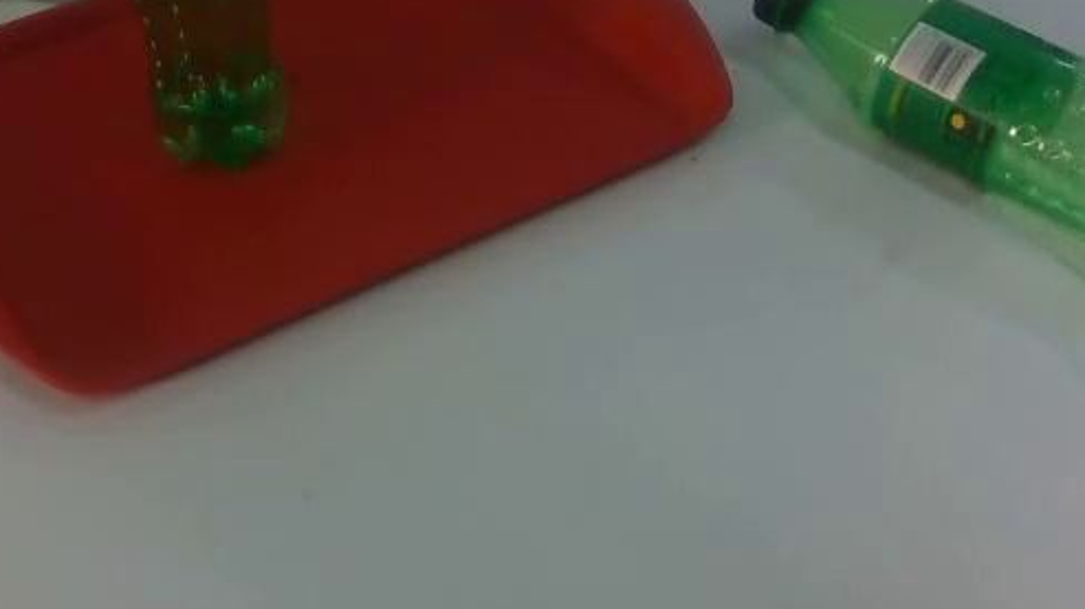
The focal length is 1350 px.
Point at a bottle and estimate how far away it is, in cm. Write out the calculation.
Location: (199, 45)
Edge pixels: (147, 45), (269, 31)
Span in the image = sqrt((269 - 147)**2 + (45 - 31)**2) = 123 px
Physical span ~ 5.2 cm
Distance = focal length * physical span / span in the image = 1350 * 5.2 / 123 = 57.1 cm
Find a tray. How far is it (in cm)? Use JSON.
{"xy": [414, 157], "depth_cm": 61.7}
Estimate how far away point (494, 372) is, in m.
0.536
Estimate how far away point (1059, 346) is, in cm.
54.1
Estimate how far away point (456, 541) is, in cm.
48.1
